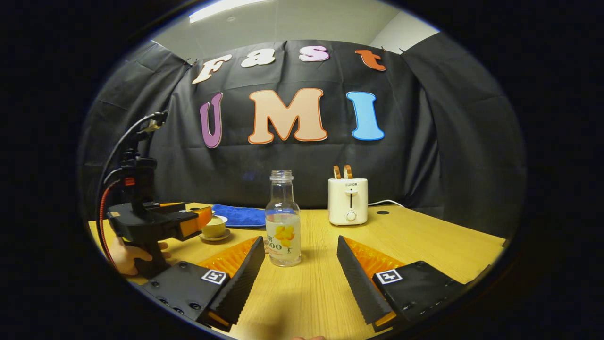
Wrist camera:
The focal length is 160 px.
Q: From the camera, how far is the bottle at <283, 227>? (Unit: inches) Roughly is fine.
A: around 9 in
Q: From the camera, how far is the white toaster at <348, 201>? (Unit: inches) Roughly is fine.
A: around 17 in
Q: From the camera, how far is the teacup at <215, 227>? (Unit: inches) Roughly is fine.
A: around 12 in
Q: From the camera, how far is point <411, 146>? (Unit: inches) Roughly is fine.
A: around 25 in
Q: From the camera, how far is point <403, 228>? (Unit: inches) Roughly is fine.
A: around 14 in
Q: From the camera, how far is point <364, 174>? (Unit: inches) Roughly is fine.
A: around 26 in
